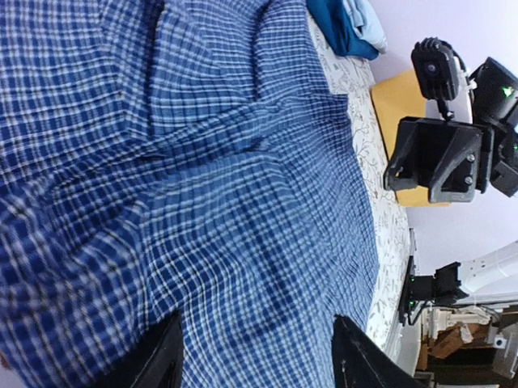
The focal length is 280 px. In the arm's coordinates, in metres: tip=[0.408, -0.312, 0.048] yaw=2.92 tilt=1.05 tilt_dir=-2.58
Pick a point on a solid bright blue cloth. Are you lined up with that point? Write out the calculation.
Solid bright blue cloth: pixel (329, 15)
Spot straight below the gripper: (208, 317)
Error right in the image ≈ 0.196 m
Error up in the image ≈ 0.346 m
Image right, in the arm's axes = (cos(yaw), sin(yaw)) = (cos(2.92), sin(2.92)) = (-0.976, 0.220)
Image up, in the arm's axes = (-sin(yaw), cos(yaw)) = (-0.220, -0.976)
Move = error right × image right + error up × image up = 0.196 × (-0.976, 0.220) + 0.346 × (-0.220, -0.976) = (-0.267, -0.295) m
Goal = tip + move = (0.408, -0.312) + (-0.267, -0.295) = (0.141, -0.607) m
Distance to move = √((-0.267)² + (-0.295)²) = 0.398 m
Lined up (within 0.02 m)? 0.398 ≥ 0.02, so no
